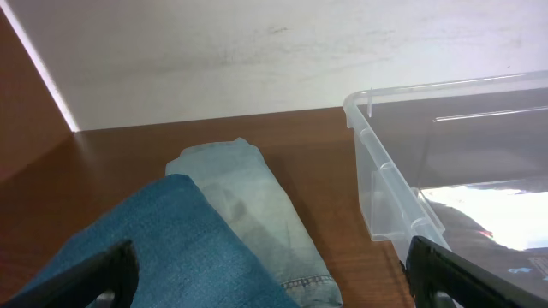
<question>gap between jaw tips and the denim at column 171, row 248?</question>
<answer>Something like 14.2cm.</answer>
